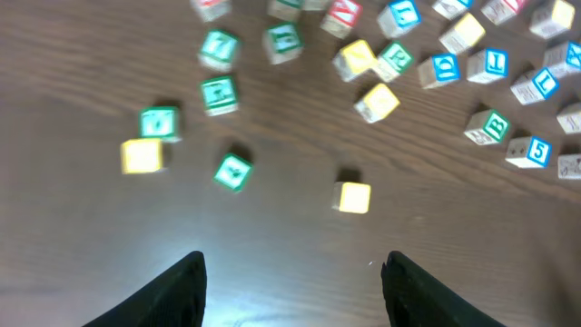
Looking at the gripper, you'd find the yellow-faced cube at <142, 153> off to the left in this shot.
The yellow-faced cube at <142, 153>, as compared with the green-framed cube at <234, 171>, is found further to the left in the image.
